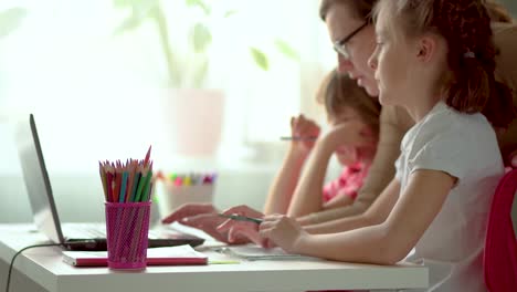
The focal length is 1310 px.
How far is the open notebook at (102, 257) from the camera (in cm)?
211.6
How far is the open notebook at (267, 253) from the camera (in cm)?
231.0
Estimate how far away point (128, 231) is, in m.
2.056
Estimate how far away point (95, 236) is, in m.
2.474
